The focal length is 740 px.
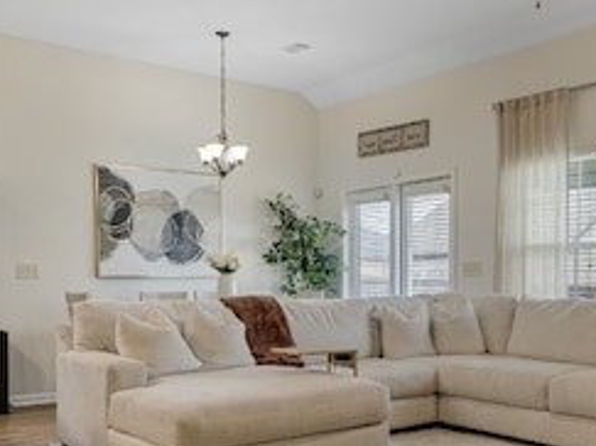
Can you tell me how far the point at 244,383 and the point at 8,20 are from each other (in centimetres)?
411

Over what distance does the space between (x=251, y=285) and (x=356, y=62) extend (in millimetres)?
2540

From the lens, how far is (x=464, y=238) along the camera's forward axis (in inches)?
264

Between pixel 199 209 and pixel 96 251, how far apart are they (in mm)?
1115

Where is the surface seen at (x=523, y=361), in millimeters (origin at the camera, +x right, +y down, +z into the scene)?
(1614, 987, 5068)

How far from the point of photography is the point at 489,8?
585cm

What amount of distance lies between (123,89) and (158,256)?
1.60 metres

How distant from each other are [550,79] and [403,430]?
3116mm

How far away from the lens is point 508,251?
614 centimetres

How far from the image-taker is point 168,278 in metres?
7.48

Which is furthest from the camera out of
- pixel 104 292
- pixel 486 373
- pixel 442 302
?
pixel 104 292

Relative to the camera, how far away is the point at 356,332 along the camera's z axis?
561 centimetres

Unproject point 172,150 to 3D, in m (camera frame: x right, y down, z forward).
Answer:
(-1.18, -0.69, 7.62)

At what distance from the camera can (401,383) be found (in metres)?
5.00

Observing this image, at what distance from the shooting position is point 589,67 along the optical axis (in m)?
5.68

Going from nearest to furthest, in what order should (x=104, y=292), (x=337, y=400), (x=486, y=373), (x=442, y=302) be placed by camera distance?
(x=337, y=400), (x=486, y=373), (x=442, y=302), (x=104, y=292)

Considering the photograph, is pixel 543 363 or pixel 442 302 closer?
pixel 543 363

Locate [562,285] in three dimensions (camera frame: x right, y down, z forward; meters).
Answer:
(2.13, 0.50, 5.72)

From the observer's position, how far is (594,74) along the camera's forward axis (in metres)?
5.64

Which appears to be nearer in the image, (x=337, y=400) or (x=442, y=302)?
(x=337, y=400)

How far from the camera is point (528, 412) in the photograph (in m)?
4.47

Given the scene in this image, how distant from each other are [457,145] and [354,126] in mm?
1556
